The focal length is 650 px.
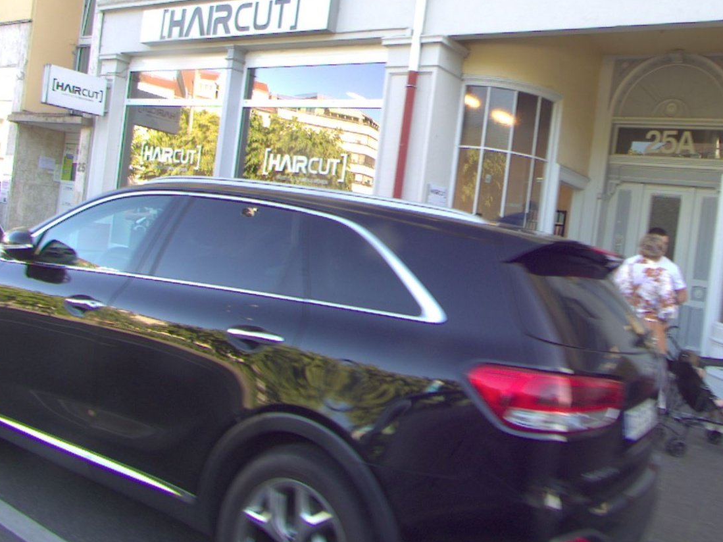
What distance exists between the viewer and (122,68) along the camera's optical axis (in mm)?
11608

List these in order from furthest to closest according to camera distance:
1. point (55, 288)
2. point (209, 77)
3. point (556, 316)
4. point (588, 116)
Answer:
point (209, 77) → point (588, 116) → point (55, 288) → point (556, 316)

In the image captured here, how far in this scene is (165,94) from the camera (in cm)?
1276

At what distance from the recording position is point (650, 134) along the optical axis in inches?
341

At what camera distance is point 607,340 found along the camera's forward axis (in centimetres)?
230

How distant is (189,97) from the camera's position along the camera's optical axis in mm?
13090

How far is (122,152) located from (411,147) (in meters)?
6.18

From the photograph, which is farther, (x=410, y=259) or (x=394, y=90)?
(x=394, y=90)

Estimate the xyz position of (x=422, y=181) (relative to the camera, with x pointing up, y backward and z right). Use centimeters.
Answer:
(100, -755, 73)

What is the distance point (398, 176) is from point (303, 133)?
833 cm

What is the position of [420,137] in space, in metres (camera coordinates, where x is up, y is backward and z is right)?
(1.51, -7.58, 0.70)

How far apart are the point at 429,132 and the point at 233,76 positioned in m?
3.65

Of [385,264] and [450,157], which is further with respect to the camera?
[450,157]

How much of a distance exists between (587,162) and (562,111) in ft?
3.58

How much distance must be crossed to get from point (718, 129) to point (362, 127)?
843cm

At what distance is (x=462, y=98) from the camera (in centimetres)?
788

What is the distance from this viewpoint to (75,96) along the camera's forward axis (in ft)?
36.8

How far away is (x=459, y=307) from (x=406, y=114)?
563 cm

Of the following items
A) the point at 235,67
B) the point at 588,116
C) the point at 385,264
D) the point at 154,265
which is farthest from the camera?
the point at 235,67

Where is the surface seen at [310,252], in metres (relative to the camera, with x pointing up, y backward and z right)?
(0.07, -2.68, -0.19)

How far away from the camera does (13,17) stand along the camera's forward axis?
13.8 meters

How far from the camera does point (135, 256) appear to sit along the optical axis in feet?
10.6

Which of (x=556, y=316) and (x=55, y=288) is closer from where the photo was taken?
(x=556, y=316)
